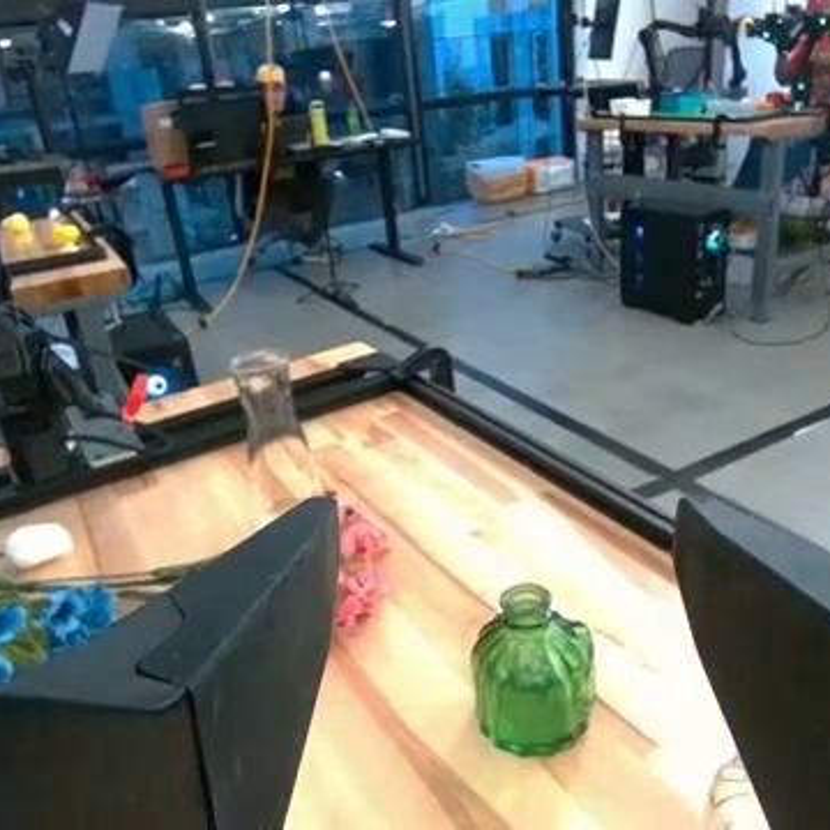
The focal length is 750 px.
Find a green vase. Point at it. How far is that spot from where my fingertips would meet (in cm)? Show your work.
Where the fingertips would meet: at (527, 535), depth ≈ 10.9 cm
Green vase: at (533, 676), depth ≈ 37.2 cm
Ahead = object depth − fingertip depth = 37.2 − 10.9 = 26.3 cm
Right of the fingertips ≈ 2.9 cm
Down from the fingertips ≈ 11.5 cm
Total distance = √(ahead² + right² + down²) = √(26.3² + 2.9² + 11.5²) = 28.9 cm
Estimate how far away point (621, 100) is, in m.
3.42
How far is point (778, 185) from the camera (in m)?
3.06
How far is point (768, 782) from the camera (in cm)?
8.3
